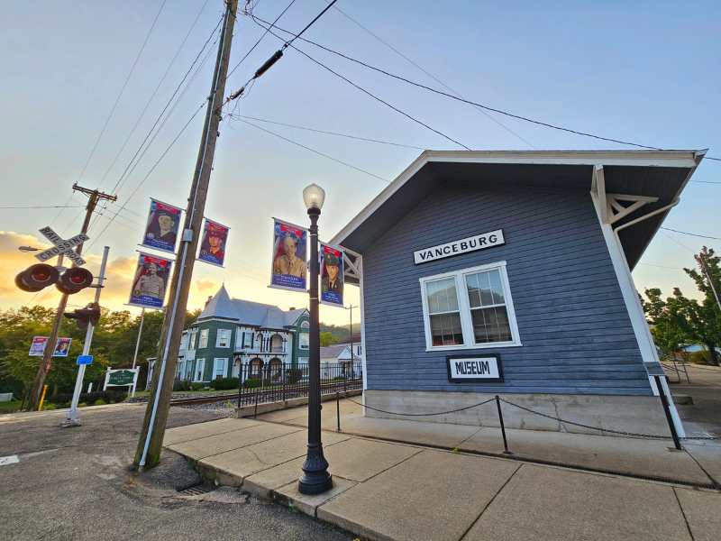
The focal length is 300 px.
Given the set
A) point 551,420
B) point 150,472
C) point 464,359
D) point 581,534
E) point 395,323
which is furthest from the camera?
point 395,323

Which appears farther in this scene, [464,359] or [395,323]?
[395,323]

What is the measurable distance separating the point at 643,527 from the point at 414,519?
2285mm

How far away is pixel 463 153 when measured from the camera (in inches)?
315

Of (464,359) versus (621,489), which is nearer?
(621,489)

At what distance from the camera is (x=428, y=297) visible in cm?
888

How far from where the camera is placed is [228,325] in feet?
115

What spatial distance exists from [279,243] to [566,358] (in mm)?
7222

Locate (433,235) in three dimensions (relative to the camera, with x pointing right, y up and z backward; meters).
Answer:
(2.25, 1.06, -9.12)

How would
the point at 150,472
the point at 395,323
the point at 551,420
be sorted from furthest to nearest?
1. the point at 395,323
2. the point at 551,420
3. the point at 150,472

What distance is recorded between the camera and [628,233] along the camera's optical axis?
8562 millimetres

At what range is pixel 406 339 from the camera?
8.98 metres

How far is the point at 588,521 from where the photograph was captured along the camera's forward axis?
10.4ft

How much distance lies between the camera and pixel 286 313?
4403 cm

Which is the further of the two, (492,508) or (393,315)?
(393,315)

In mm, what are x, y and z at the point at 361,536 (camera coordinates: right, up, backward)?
(14, -2845, -3193)

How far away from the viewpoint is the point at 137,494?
14.8 ft

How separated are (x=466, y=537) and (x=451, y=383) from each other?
523 cm

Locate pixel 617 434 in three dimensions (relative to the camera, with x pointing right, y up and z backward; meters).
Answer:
(5.09, -3.23, -5.89)

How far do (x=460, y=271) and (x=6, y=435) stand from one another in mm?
12994

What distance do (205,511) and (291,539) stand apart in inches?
60.1

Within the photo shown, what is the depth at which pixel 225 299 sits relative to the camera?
36.7m

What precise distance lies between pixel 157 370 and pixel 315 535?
174 inches
